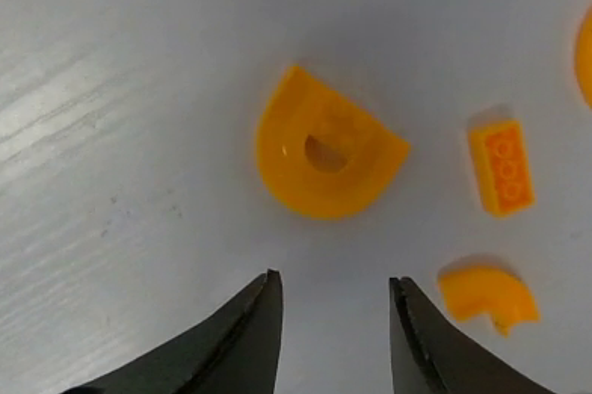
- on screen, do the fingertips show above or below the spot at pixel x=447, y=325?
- Above.
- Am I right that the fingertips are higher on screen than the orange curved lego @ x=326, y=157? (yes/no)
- No.
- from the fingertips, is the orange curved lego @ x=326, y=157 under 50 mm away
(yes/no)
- No.
